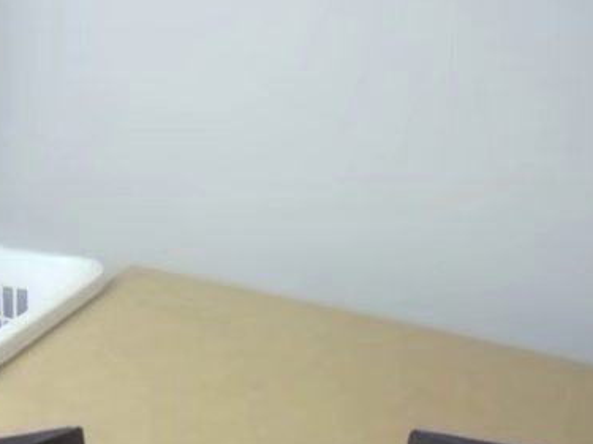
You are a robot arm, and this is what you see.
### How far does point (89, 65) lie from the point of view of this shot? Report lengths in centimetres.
~68.8 centimetres

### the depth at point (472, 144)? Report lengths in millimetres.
~622 millimetres

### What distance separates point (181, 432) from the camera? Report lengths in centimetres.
~31.3 centimetres

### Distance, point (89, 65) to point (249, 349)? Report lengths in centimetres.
~47.5 centimetres

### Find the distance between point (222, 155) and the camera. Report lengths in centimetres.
~68.2 centimetres

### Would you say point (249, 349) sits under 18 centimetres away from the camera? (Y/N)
N

